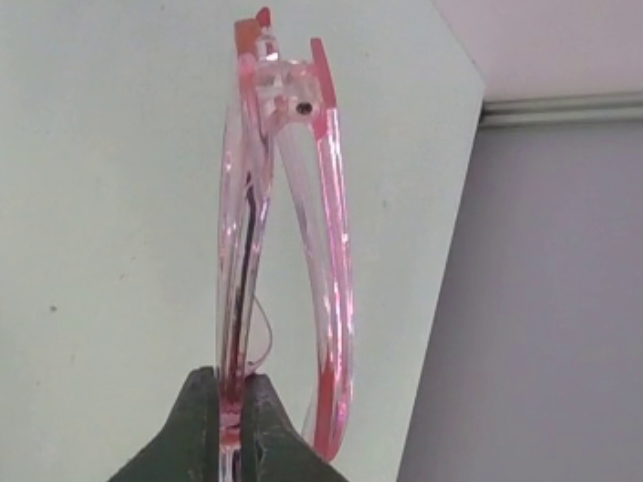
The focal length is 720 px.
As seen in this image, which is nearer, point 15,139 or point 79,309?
point 15,139

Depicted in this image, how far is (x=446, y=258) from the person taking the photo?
0.979m

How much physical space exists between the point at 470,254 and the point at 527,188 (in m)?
0.109

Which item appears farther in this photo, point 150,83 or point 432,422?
point 432,422

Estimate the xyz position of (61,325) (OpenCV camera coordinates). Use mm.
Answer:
(-161, 52, 424)

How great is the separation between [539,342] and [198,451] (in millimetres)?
836

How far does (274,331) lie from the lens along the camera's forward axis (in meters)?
0.609

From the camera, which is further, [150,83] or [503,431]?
[503,431]

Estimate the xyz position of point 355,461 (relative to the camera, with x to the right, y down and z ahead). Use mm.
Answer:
(35, 230, 738)

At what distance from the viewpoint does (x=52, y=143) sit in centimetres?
41.4

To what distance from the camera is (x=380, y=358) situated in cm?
77.0

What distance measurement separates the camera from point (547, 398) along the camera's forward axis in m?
0.854

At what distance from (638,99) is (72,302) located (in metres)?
0.743

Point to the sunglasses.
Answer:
[335,287]

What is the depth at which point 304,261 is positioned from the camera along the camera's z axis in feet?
2.085

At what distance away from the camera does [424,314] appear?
850 millimetres

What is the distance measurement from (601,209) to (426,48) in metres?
0.298

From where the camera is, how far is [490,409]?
0.880m
